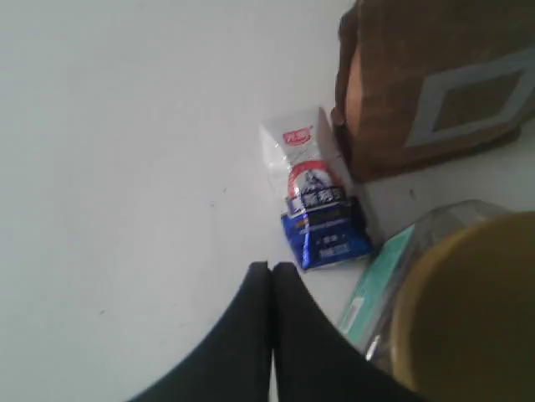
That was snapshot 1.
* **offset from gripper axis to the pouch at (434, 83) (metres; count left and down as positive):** (-0.081, -0.046)
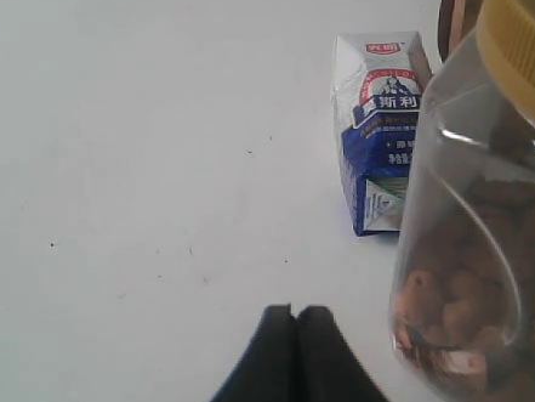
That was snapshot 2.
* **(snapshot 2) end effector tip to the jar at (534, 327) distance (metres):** 0.072
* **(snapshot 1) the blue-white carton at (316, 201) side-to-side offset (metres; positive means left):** -0.029
